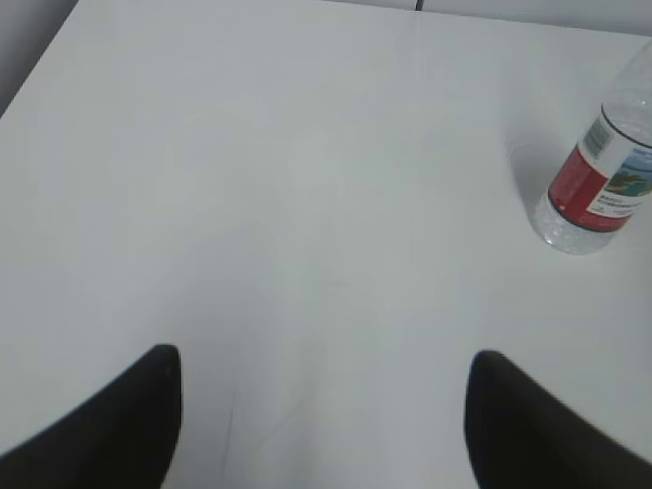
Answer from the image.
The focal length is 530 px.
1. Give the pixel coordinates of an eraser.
Eraser not visible
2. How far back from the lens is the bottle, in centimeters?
About 37.2cm
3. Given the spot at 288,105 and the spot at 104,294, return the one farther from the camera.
The spot at 288,105
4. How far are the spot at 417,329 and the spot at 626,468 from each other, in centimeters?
About 31.4cm
